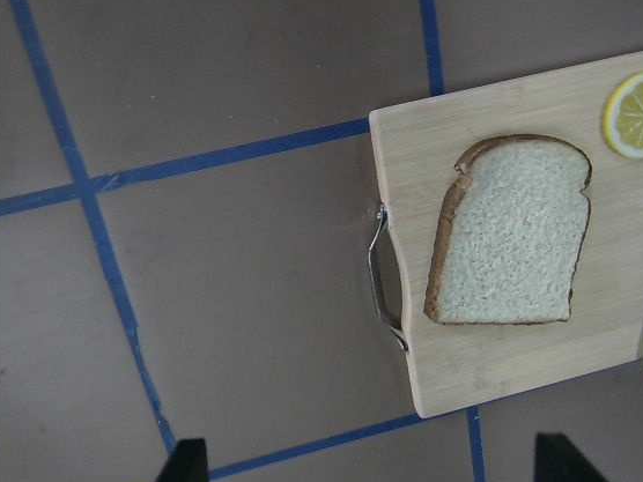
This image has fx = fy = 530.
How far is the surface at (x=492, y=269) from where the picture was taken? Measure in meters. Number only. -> 0.374
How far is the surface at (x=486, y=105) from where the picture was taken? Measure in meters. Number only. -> 0.350
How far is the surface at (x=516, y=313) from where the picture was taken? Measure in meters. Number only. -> 0.386
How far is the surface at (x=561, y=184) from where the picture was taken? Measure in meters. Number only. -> 0.360
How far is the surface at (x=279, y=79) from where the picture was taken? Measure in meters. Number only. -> 0.341
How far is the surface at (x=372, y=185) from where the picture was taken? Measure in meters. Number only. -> 0.371
